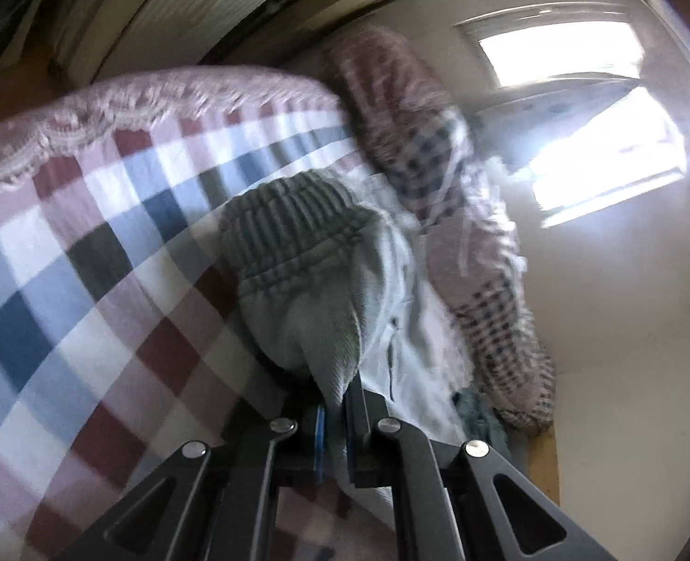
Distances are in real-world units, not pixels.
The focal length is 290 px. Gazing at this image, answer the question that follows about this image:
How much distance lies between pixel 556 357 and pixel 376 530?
74.87 inches

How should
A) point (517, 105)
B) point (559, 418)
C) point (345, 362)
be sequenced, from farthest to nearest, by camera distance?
1. point (559, 418)
2. point (517, 105)
3. point (345, 362)

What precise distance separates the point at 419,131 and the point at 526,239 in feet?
3.10

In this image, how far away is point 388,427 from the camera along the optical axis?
7.6cm

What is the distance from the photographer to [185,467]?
0.06 metres

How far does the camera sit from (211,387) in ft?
0.35

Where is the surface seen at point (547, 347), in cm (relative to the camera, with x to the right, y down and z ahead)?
(126.2, 39.2, 141.0)

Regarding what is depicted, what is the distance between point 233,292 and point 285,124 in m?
0.19

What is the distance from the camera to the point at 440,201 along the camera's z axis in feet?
1.87

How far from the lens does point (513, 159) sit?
0.88 meters

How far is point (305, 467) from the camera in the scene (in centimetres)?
6.6

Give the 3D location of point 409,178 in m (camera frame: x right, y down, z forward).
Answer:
(0.134, -0.210, 0.549)

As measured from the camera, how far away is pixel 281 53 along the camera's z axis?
0.70 m

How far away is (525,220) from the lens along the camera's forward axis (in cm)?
108.7

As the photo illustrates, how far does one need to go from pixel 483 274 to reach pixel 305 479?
70.7 cm

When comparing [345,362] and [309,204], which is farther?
[309,204]

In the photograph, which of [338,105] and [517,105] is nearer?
[338,105]

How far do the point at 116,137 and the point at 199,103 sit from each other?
7.8cm

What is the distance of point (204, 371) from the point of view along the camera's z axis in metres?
0.11

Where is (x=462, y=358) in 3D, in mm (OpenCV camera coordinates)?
(294, 189, 651)

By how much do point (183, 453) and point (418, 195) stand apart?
580 millimetres

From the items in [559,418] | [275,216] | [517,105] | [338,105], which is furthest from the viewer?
[559,418]

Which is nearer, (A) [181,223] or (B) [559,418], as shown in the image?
(A) [181,223]
